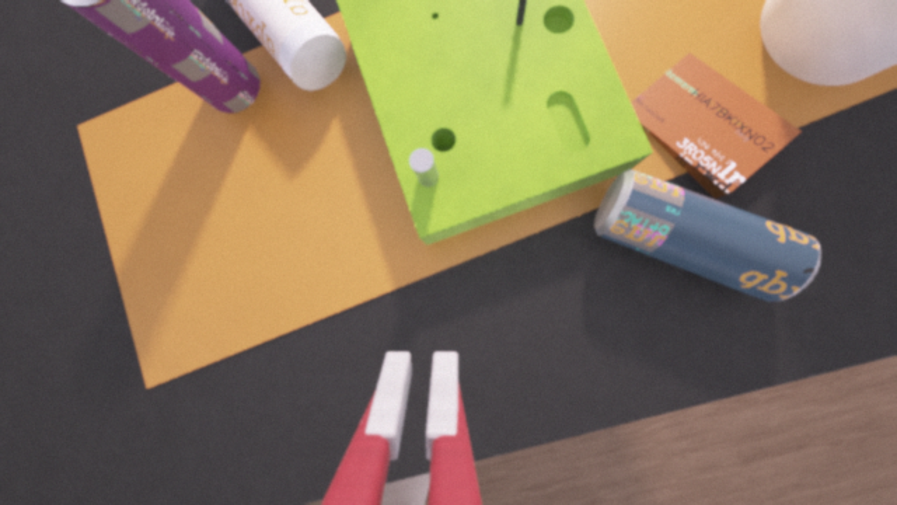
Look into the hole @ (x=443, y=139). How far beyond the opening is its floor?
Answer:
About 0.035 m.
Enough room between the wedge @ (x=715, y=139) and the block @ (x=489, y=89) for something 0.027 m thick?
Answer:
No.
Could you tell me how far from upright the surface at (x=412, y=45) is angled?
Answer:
About 90 deg.
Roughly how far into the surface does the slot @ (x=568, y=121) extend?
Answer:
About 0.005 m.
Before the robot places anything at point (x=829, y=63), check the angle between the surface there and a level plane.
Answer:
About 85 deg.
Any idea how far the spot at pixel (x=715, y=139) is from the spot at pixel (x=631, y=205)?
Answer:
About 0.114 m.
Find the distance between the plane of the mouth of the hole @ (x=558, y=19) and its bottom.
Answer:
About 0.011 m.
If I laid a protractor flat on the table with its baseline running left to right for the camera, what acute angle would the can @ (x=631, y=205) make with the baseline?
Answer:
About 23 deg.
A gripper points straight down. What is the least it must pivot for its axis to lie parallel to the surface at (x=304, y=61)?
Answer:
About 0 deg.
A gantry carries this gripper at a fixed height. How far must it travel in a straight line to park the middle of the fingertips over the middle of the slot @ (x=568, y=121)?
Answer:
About 0.169 m.
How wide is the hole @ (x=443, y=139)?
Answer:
About 0.020 m.
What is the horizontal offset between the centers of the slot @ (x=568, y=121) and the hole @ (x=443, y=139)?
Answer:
About 0.094 m.
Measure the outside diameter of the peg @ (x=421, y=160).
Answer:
About 0.016 m.
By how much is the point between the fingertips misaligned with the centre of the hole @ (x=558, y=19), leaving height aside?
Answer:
About 0.242 m.
